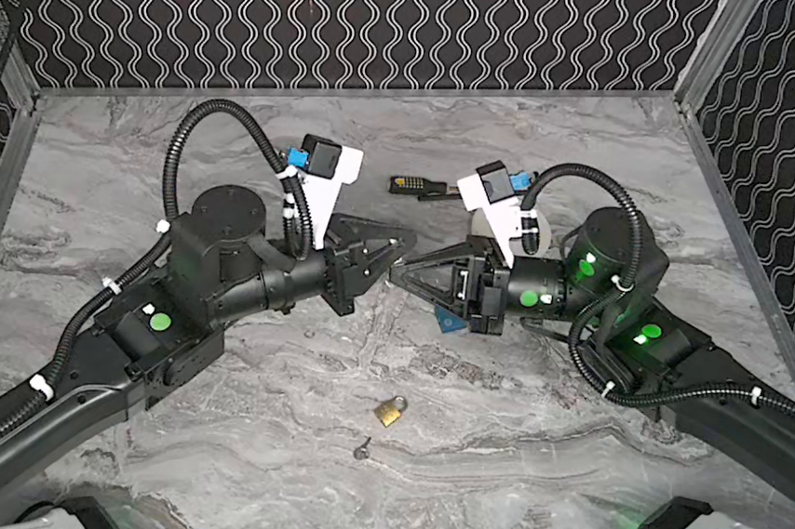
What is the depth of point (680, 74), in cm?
123.0
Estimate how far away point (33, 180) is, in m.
1.11
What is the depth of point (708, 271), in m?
1.00
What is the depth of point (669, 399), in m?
0.55
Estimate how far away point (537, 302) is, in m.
0.62
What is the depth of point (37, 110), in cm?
123.2
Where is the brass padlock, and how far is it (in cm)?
(389, 412), 86.5 cm
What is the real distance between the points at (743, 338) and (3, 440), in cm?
92.1
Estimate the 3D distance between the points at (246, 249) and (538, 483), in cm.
54.2
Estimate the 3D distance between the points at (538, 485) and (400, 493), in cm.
16.5
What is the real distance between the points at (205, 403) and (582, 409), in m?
0.48
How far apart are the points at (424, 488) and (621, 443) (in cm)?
25.2
